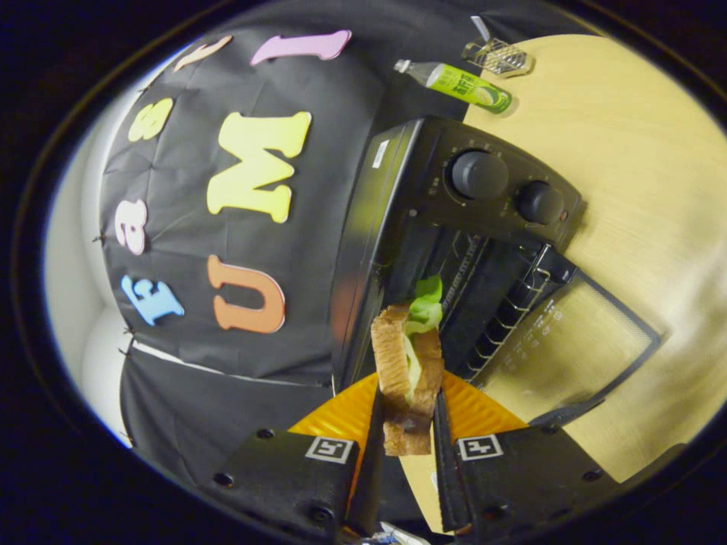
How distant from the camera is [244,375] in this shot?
965 millimetres

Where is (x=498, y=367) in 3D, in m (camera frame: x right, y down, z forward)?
(0.158, 0.132, 0.246)

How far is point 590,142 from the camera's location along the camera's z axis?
13.5cm

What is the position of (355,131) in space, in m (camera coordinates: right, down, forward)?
(-0.038, -0.402, 0.526)

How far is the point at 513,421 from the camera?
0.067 metres

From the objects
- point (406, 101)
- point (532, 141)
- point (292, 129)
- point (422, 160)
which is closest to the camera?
point (422, 160)

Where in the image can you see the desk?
(644, 190)

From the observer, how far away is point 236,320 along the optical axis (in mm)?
843

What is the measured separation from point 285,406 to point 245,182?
956 mm

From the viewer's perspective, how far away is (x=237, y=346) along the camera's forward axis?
90.2 cm

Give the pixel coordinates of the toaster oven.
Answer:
[447,227]

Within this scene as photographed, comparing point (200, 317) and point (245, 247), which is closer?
point (245, 247)

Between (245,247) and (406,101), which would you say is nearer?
(406,101)

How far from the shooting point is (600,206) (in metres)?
0.138

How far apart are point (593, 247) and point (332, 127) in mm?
621

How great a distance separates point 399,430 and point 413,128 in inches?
7.17

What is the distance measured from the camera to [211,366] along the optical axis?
94.9 centimetres

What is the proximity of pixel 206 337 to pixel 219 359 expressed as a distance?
0.431ft

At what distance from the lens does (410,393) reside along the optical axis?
0.343 feet
